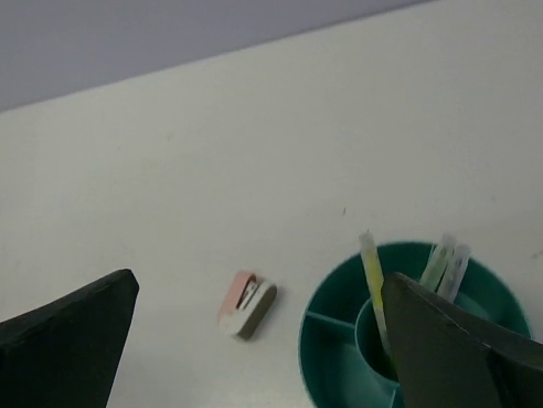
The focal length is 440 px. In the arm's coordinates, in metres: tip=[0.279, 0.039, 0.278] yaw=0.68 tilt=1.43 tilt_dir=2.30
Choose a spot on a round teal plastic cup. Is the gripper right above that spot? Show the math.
Round teal plastic cup: pixel (353, 388)
Spot straight below the gripper: (369, 403)
Offset right in the picture ~ -0.011 m
Offset up in the picture ~ 0.012 m
Picture right, in the arm's axes = (cos(yaw), sin(yaw)) = (cos(0.68), sin(0.68)) = (0.778, 0.629)
Picture up, in the arm's axes = (-sin(yaw), cos(yaw)) = (-0.629, 0.778)
Move = offset right * picture right + offset up * picture up = -0.011 * (0.778, 0.629) + 0.012 * (-0.629, 0.778) = (-0.016, 0.002) m
Target = tip + move = (0.279, 0.039) + (-0.016, 0.002) = (0.263, 0.041) m
Distance to move = sqrt((-0.016)**2 + 0.002**2) = 0.016 m
Lined up (within 0.02 m)? 0.016 < 0.02, so yes
